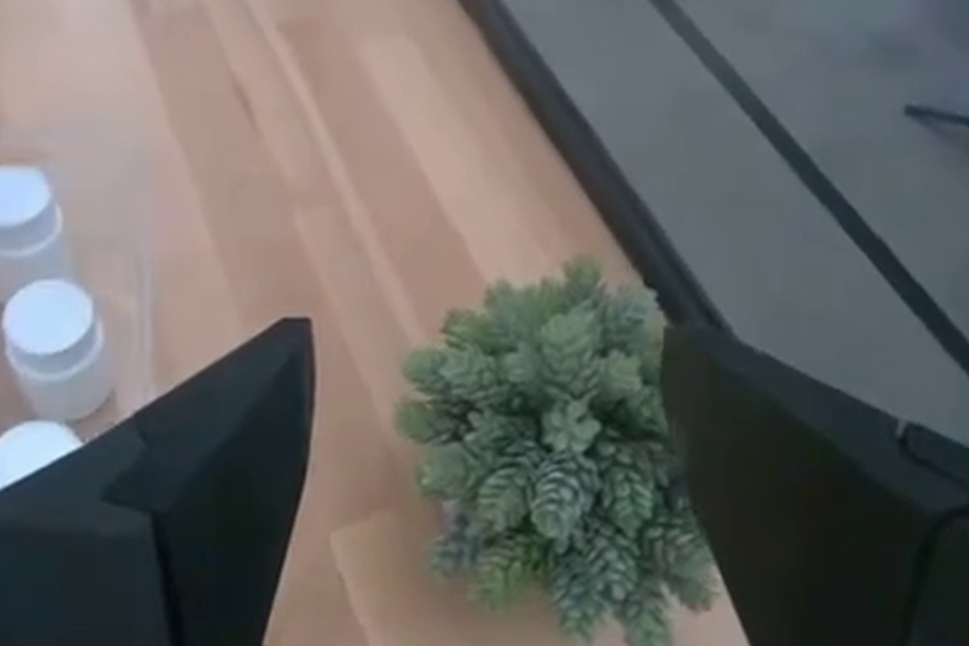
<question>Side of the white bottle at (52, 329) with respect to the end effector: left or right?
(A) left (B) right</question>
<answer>A</answer>
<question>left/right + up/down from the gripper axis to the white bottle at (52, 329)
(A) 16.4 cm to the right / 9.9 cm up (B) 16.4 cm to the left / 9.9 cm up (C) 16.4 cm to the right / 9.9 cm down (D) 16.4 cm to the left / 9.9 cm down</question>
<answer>D</answer>
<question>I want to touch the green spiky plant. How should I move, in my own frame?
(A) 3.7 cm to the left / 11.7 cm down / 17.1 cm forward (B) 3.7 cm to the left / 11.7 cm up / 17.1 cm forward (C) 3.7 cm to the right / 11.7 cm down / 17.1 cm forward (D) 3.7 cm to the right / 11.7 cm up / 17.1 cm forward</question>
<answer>C</answer>
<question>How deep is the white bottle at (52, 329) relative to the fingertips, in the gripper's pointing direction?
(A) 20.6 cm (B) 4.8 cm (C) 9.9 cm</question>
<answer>A</answer>
